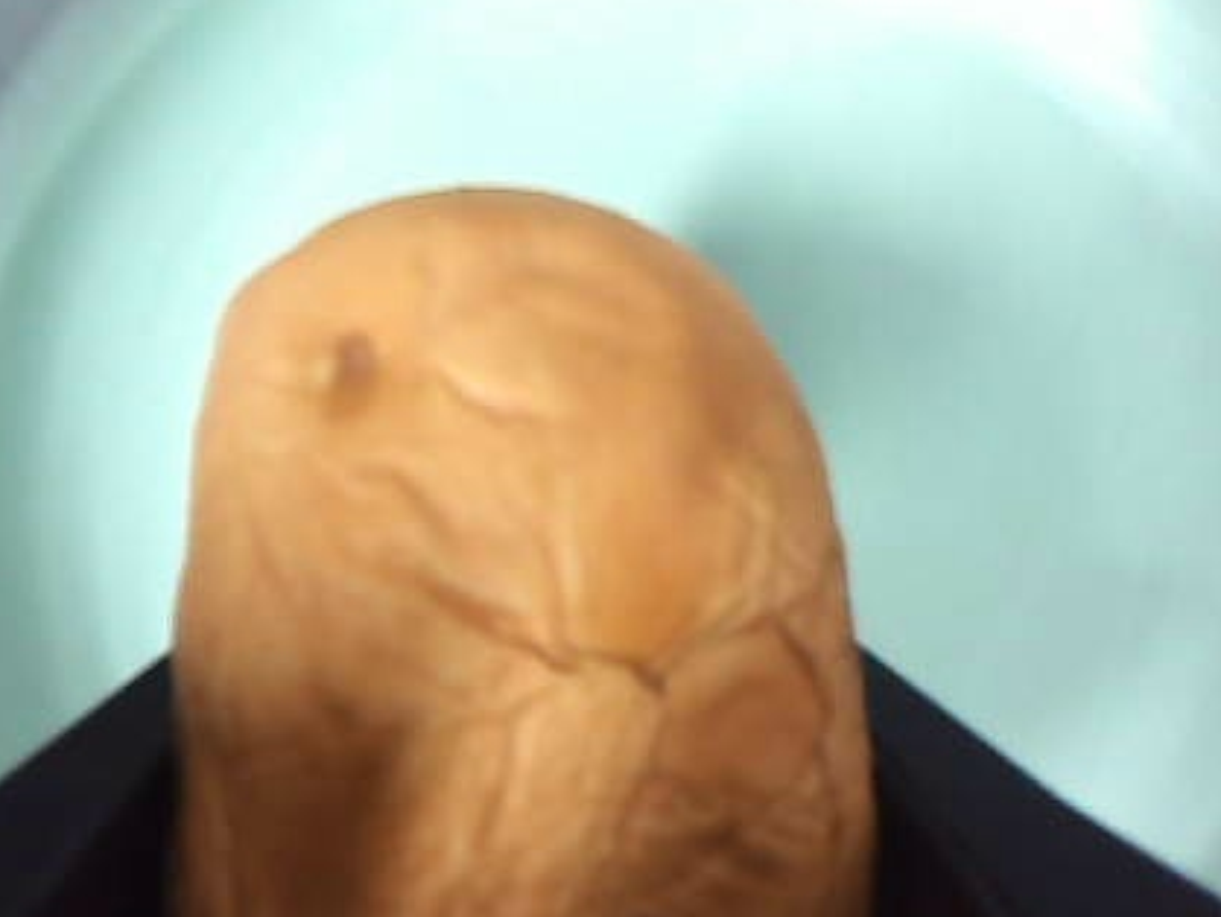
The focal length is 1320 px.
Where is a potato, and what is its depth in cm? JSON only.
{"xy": [521, 670], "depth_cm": 7.6}
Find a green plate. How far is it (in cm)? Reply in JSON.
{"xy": [1020, 94], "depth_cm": 17.4}
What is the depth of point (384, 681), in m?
0.077
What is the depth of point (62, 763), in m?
0.084
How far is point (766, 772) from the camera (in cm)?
7.9
